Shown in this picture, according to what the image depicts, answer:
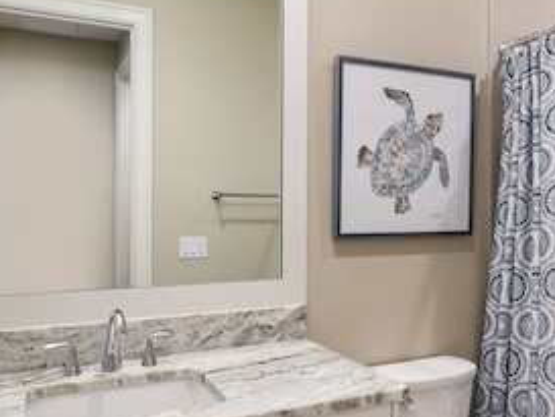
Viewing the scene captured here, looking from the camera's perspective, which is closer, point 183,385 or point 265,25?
point 183,385

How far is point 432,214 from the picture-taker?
78.9 inches

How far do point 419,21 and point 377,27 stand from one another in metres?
0.20

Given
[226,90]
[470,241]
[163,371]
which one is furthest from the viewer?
[470,241]

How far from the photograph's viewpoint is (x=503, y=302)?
197 cm

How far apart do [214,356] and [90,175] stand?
0.63 meters

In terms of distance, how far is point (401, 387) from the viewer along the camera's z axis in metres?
1.33

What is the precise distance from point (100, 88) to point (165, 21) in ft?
0.96

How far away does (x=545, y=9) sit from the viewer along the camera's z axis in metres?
2.25

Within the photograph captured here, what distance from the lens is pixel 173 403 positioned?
148 centimetres

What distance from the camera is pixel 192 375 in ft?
4.87

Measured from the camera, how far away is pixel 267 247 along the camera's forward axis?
1.78 meters

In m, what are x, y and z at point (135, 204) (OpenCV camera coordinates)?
(-0.42, -0.01, 1.64)

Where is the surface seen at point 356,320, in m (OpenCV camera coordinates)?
(0.28, 0.39, 1.89)

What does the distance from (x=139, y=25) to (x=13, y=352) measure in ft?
3.18

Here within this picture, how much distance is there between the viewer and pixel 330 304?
1.86 meters

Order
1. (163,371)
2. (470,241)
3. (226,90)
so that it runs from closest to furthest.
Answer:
(163,371) < (226,90) < (470,241)

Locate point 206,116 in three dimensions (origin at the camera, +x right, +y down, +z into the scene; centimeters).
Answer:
(-22, -28, 172)

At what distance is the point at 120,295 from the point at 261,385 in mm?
503

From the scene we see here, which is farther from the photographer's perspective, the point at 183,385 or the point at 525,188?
the point at 525,188

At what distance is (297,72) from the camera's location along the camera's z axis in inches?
70.6

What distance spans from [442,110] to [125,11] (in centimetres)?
115

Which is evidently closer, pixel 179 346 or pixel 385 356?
pixel 179 346
